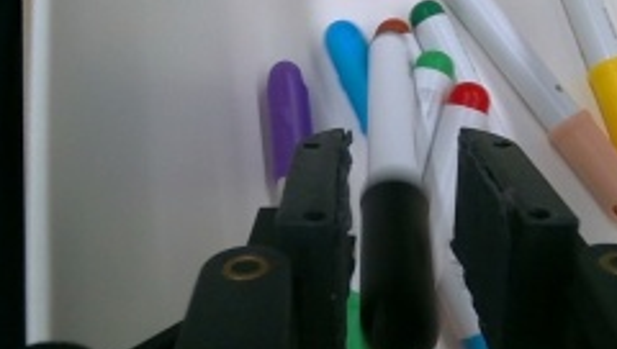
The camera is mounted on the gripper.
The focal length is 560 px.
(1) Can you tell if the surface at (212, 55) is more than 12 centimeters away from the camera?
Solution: yes
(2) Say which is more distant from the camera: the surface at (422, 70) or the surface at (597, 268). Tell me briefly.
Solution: Farther: the surface at (422, 70)
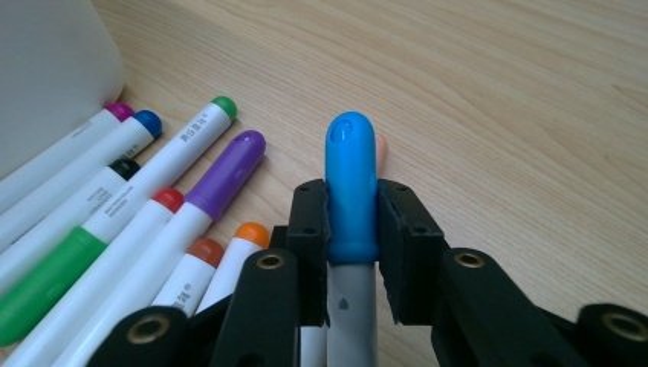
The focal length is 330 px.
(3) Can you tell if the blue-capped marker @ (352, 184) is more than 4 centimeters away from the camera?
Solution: yes
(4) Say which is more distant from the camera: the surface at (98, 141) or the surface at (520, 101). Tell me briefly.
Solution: Farther: the surface at (520, 101)
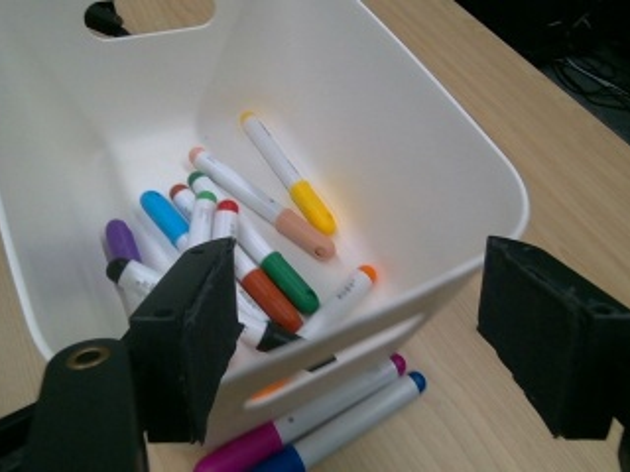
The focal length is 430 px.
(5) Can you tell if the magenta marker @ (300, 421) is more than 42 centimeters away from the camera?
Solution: no
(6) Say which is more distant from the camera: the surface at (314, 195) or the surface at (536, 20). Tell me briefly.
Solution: Farther: the surface at (536, 20)
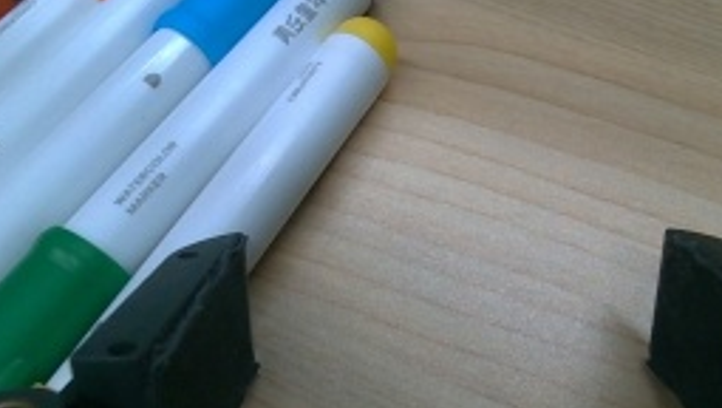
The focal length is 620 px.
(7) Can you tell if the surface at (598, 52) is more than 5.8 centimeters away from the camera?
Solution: yes
